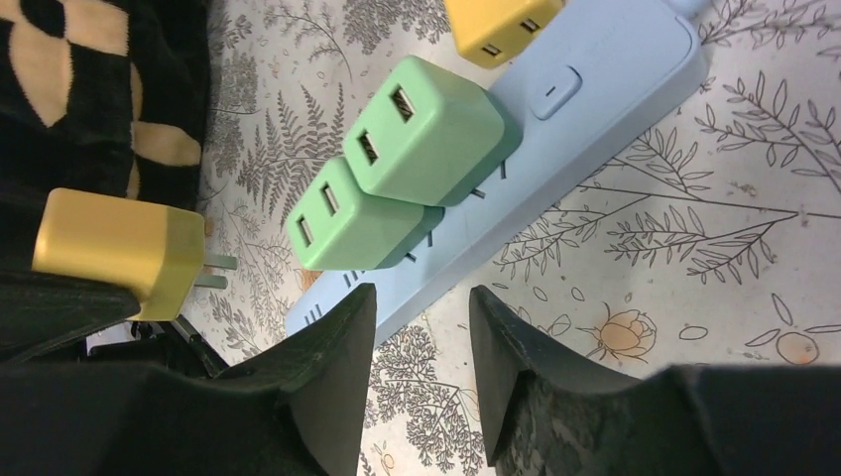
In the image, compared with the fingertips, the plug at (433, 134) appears higher.
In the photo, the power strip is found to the right of the gripper.
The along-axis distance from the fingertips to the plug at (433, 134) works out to 0.8 inches.
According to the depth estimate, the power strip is 5.0 inches from the camera.
